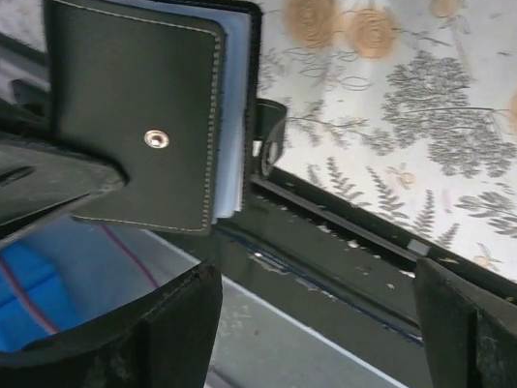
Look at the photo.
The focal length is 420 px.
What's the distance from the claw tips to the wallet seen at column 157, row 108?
around 3.5 in
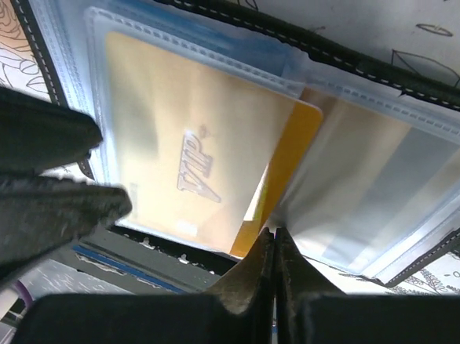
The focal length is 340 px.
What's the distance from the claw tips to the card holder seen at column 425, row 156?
around 3.0 in
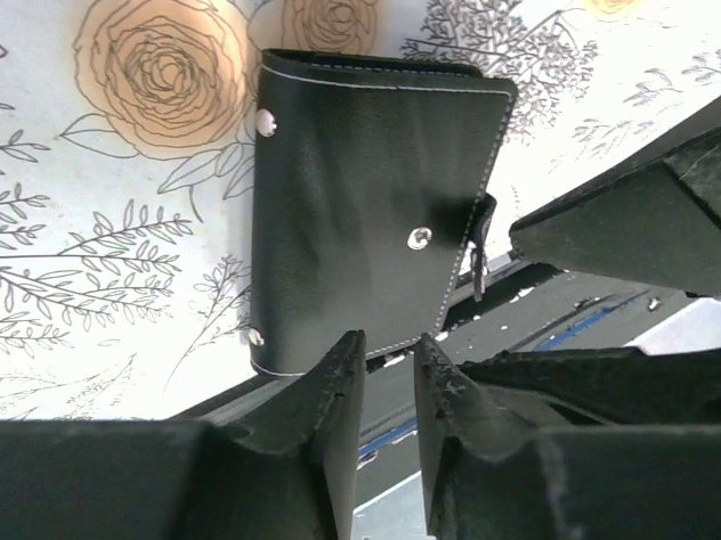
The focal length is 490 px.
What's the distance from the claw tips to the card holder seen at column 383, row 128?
around 2.4 in
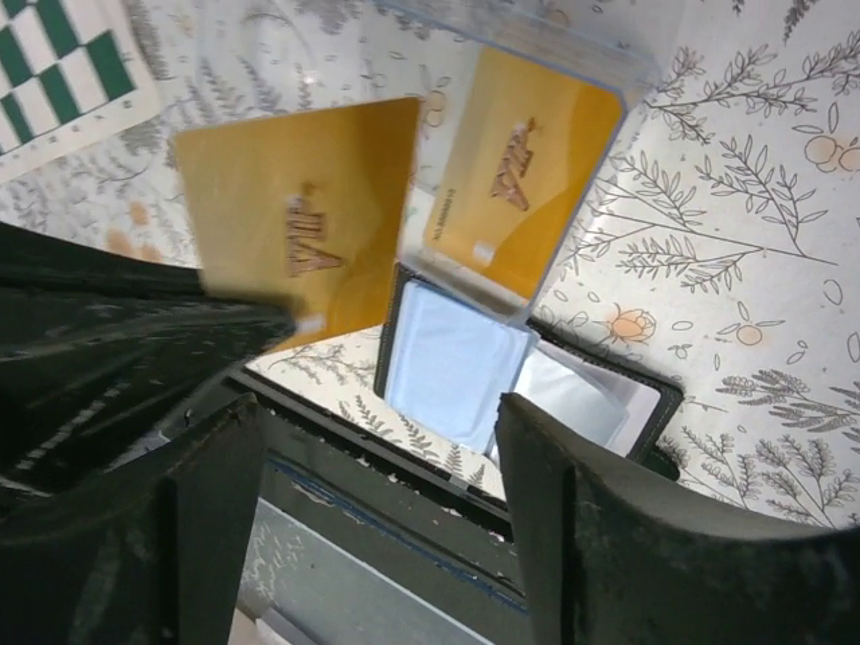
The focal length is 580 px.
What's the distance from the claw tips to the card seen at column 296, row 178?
around 2.3 in
